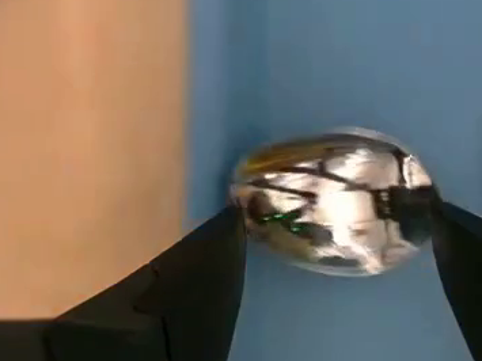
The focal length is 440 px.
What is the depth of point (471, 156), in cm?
14.6
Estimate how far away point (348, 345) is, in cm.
14.0
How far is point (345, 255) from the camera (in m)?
0.115
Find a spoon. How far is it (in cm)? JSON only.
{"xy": [331, 201], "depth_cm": 11.3}
